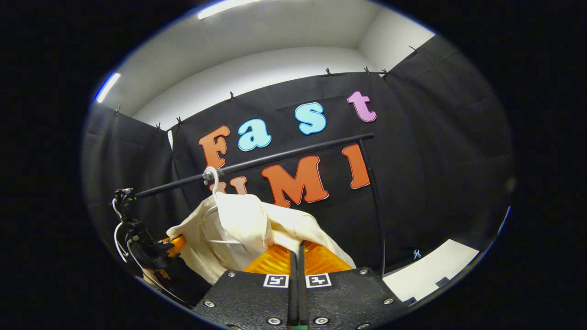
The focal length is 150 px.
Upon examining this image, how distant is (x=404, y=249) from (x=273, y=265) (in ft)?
4.823

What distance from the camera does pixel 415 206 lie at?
85.7 centimetres

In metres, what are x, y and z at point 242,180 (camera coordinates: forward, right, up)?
(0.916, -0.344, -0.089)

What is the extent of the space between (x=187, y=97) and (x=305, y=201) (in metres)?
1.603

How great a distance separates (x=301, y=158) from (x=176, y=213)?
1.113 metres

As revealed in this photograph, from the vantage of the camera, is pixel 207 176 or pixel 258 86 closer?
pixel 207 176

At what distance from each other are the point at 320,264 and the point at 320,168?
0.840m

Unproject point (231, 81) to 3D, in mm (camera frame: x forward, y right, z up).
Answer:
(1063, -604, 946)

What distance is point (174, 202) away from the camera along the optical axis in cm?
86.1

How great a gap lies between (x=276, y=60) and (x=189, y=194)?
5.498ft

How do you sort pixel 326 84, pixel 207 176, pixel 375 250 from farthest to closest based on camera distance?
1. pixel 326 84
2. pixel 375 250
3. pixel 207 176

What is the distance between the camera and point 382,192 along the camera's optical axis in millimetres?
886

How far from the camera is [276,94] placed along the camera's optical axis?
0.996m

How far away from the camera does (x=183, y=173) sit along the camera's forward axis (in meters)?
0.992

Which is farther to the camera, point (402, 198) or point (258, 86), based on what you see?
point (258, 86)

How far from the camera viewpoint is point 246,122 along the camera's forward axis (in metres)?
0.969

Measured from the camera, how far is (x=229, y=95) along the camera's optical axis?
1048mm

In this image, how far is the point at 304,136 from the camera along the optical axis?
0.957 meters

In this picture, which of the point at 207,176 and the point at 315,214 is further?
the point at 315,214

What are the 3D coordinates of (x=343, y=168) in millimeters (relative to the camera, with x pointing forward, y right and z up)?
(902, 310, 0)

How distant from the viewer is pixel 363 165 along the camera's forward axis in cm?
90.0

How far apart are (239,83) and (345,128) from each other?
3.436 ft

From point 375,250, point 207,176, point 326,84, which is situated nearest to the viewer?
point 207,176
